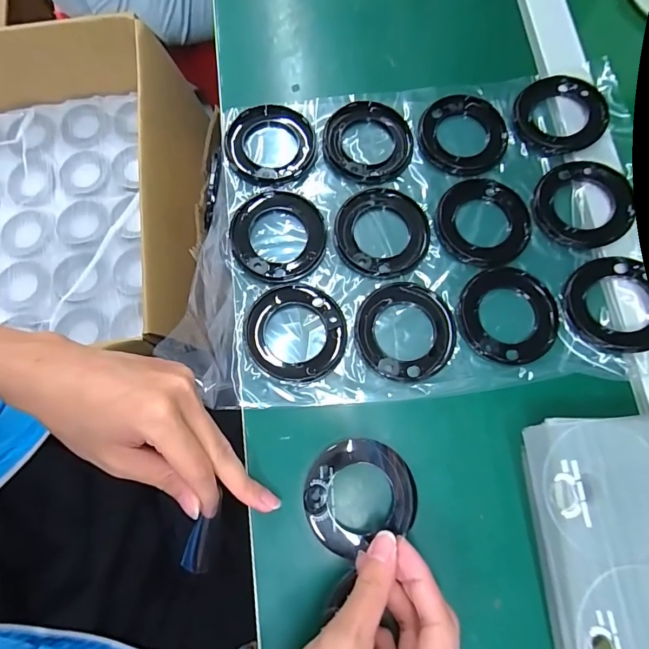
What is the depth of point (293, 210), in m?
0.330
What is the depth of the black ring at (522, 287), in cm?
32.3
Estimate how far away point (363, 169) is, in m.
0.353
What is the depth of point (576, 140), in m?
0.354
